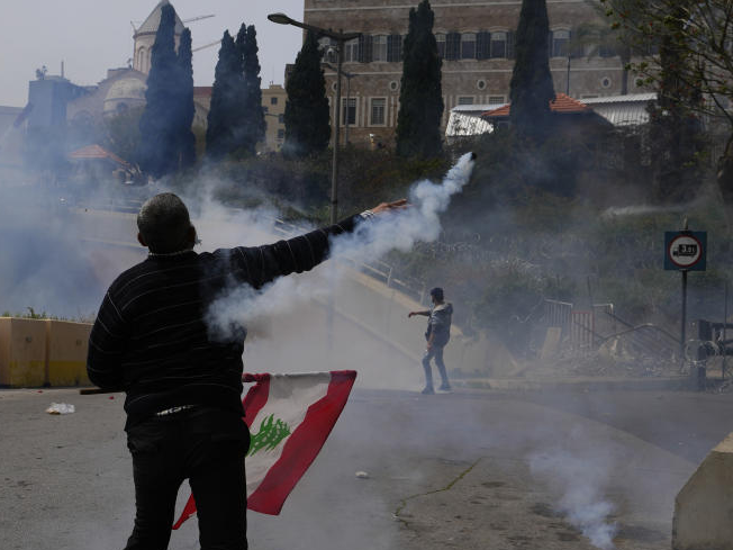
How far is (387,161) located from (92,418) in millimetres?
26979

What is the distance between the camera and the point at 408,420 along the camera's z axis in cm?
1188

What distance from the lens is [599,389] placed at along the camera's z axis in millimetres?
16656

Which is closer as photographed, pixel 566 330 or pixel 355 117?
pixel 566 330

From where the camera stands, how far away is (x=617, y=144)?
40.0 meters

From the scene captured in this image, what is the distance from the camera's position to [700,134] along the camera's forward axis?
37.8 m

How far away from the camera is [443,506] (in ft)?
24.2

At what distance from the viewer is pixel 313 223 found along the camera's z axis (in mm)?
23111

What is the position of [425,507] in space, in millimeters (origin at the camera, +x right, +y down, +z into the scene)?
(444, 1736, 7331)

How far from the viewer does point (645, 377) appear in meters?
17.8

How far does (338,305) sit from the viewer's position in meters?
24.5

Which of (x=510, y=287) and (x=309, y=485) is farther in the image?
(x=510, y=287)

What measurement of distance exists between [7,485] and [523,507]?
394 centimetres

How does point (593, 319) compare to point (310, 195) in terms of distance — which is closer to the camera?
point (593, 319)

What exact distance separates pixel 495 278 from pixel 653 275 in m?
4.85

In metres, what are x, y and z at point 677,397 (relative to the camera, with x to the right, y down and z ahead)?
(4.95, 1.95, 15.33)

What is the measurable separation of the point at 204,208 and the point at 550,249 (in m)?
9.96

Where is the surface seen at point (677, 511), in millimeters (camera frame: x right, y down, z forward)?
(1995, 1516, 6201)

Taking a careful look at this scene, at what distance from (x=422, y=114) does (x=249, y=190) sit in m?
17.3

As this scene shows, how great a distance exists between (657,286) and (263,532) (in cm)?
1826

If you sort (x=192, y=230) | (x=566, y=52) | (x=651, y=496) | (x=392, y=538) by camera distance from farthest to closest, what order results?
(x=566, y=52)
(x=651, y=496)
(x=392, y=538)
(x=192, y=230)

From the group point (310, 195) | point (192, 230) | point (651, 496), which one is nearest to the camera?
point (192, 230)

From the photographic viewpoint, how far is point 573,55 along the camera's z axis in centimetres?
5770
